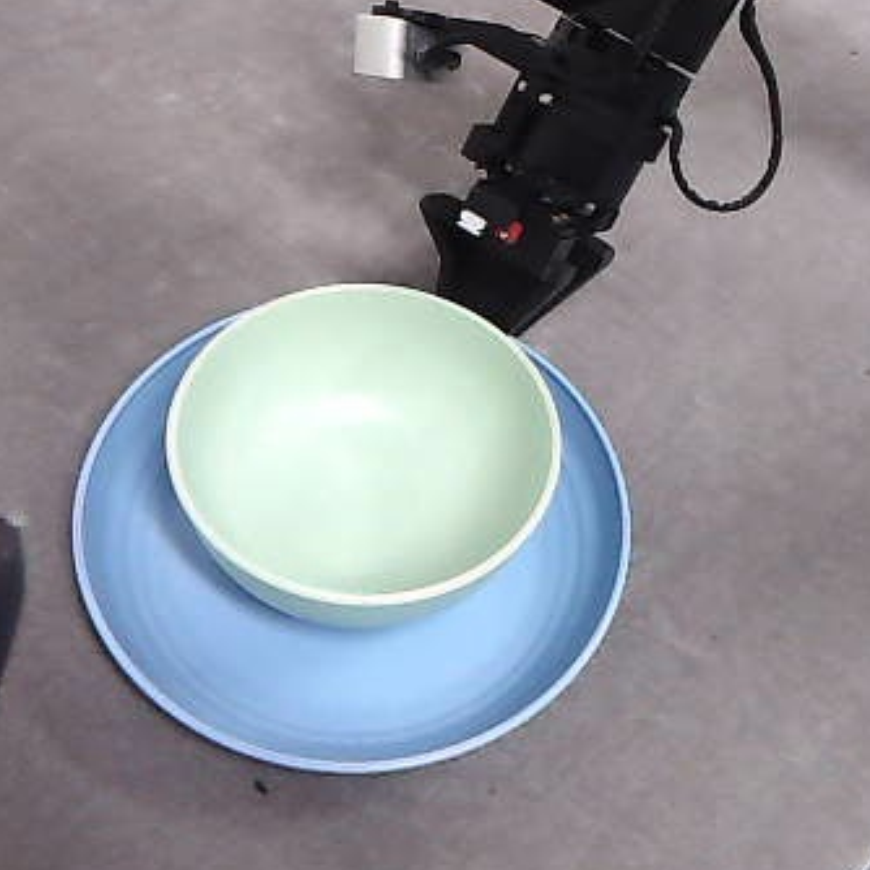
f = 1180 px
In this image, how far are the gripper's fingertips from the plate located at (365, 701), in millimeters?
Answer: 308
how much distance between gripper fingers and the bowl located at (360, 449)
Report lengths in millimeters.
Answer: 353
